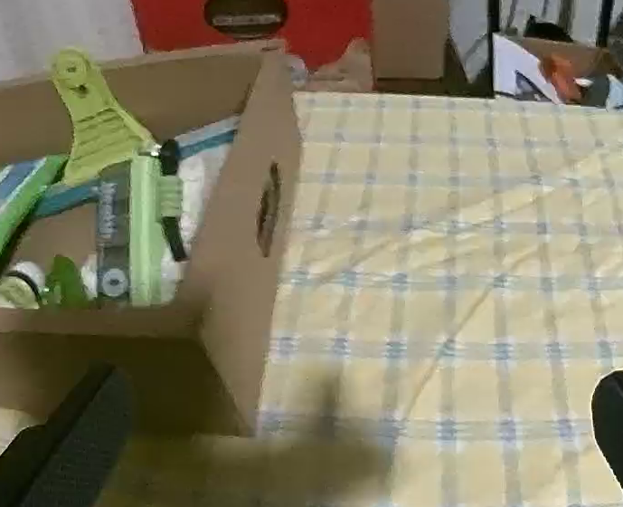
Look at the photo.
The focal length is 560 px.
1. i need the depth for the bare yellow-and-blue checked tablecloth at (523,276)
Roughly 31.5 cm.
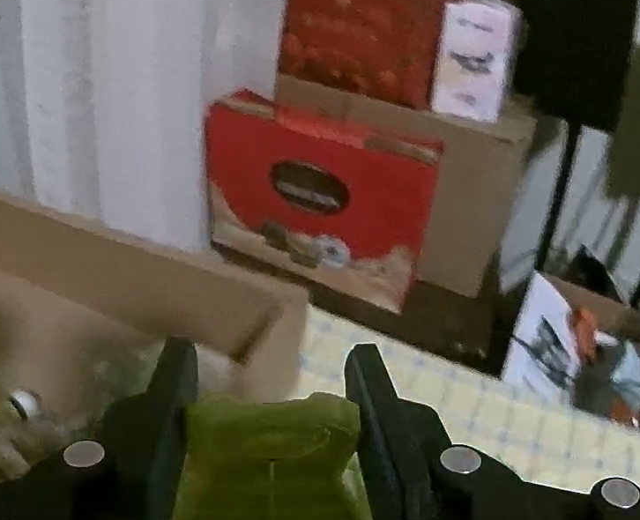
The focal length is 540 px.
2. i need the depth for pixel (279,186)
Roughly 75.3 cm.
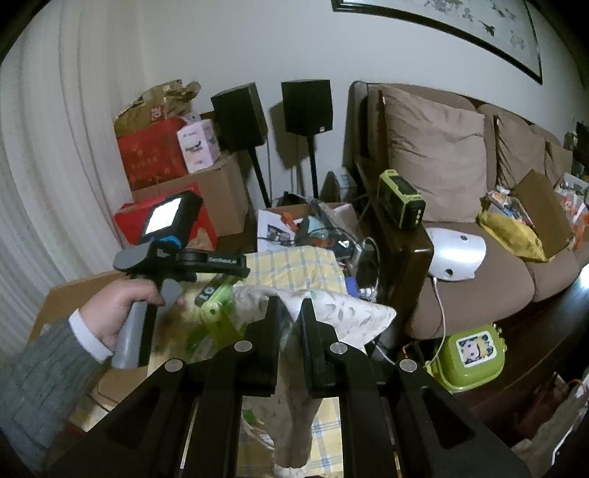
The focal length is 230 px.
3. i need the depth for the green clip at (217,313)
Roughly 29.2 cm.
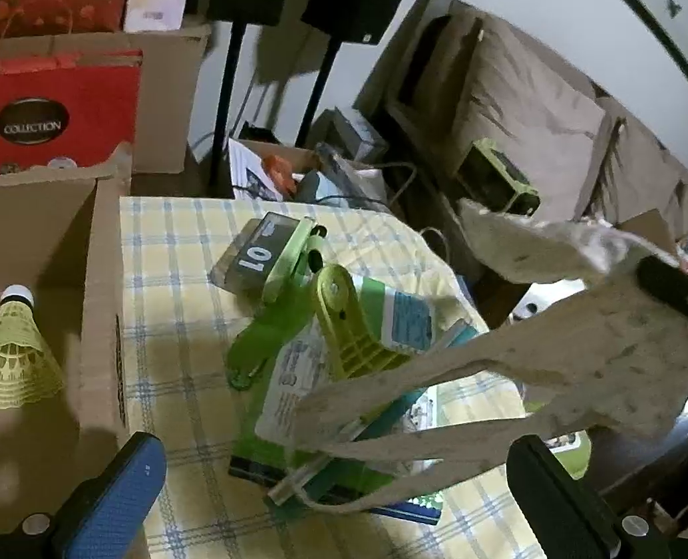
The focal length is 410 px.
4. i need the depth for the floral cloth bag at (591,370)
Roughly 16.8 cm.
